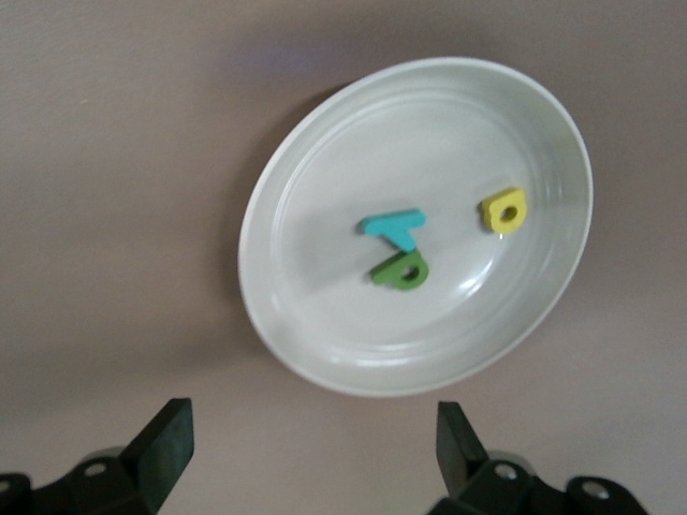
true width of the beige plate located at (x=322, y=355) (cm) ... 19
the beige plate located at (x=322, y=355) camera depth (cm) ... 25
